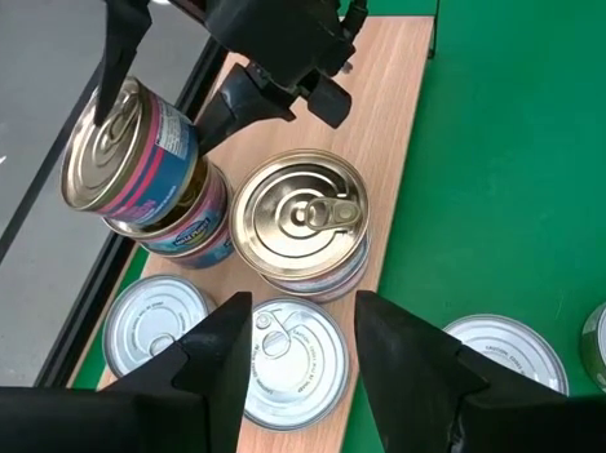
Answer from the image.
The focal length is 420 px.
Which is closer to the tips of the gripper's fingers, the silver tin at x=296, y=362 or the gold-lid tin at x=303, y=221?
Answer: the gold-lid tin
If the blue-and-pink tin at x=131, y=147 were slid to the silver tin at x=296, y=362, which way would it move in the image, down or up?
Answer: down
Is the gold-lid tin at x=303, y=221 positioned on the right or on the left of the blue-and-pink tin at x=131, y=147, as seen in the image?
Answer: right
